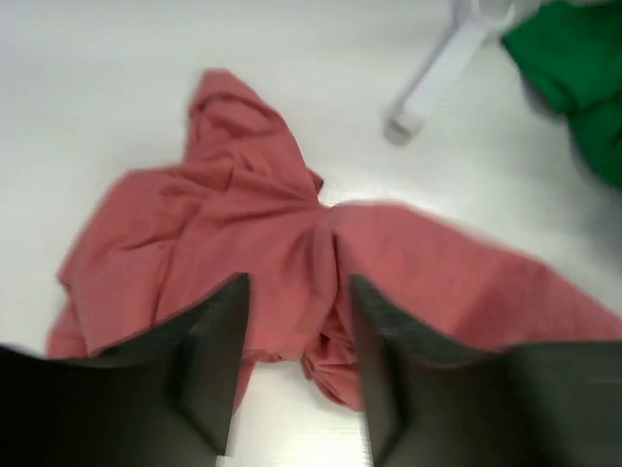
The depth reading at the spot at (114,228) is 12 inches.
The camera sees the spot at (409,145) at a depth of 15 inches.
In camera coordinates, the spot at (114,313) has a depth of 11 inches.
